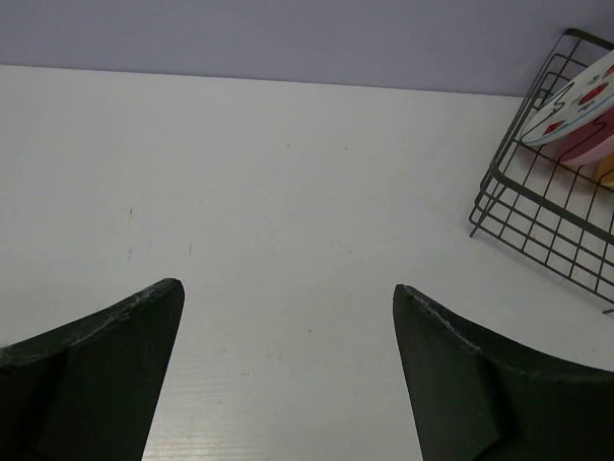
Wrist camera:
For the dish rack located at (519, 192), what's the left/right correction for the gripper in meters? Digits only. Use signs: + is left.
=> -0.224
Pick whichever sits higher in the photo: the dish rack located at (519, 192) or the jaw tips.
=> the dish rack located at (519, 192)
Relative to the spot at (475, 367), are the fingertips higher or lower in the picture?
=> higher
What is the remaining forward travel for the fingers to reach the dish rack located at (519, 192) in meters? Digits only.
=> 0.217
